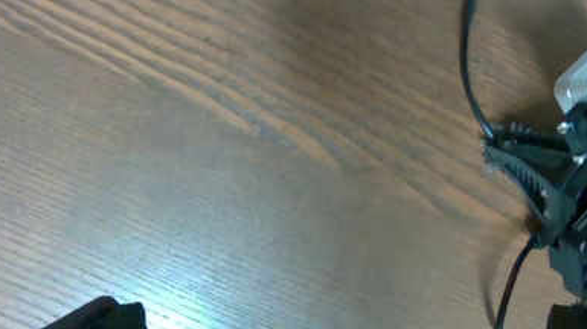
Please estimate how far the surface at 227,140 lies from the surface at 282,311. Looks like 0.116 m.
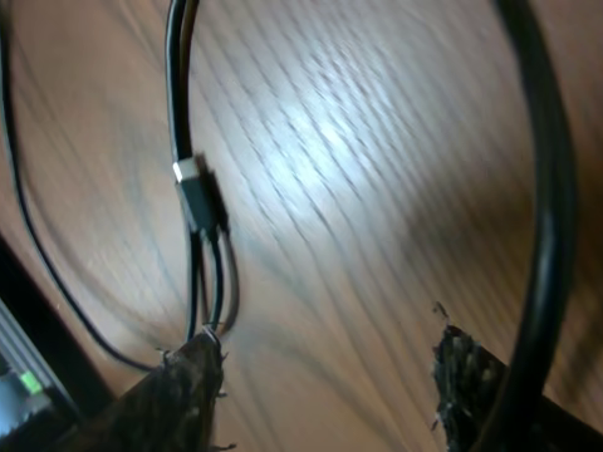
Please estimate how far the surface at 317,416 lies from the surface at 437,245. Looks like 0.103 m.
